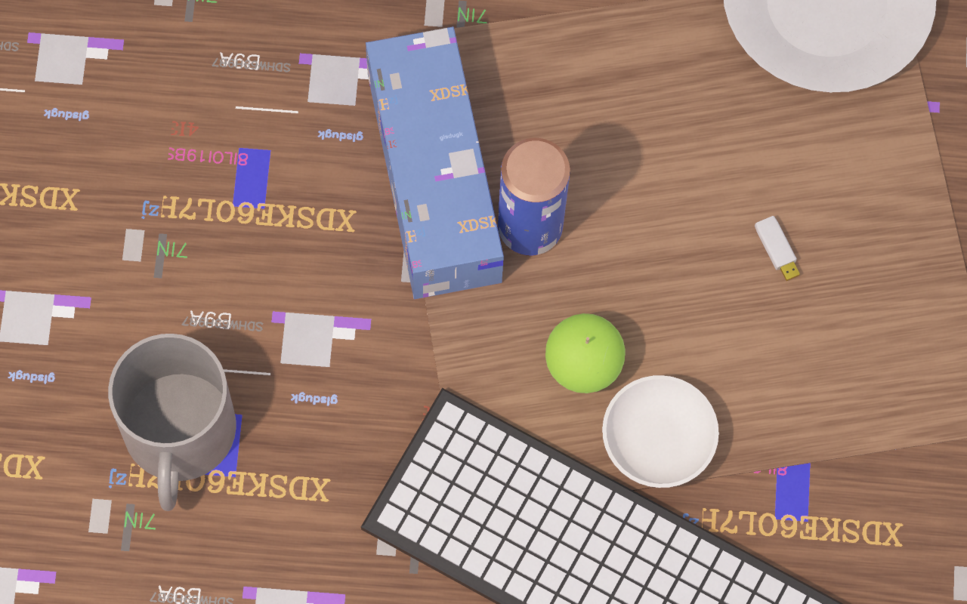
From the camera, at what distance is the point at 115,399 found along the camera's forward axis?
2.124m

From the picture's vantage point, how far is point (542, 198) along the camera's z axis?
6.956ft

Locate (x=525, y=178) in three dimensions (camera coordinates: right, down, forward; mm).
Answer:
(32, -95, 2122)

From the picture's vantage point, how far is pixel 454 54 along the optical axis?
7.303ft

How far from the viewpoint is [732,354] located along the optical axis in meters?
2.221

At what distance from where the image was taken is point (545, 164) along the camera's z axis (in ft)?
6.976

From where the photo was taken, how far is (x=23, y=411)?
2.200m

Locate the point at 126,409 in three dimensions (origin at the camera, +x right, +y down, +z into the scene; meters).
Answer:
(-0.283, 0.085, 2.186)

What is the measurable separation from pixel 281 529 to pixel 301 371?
0.130 meters

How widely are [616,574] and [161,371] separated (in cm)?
39.4

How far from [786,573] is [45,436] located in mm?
595

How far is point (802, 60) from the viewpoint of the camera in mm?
2293

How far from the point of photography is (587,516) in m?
2.160

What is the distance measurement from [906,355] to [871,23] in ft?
0.949

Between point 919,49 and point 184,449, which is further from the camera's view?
point 919,49
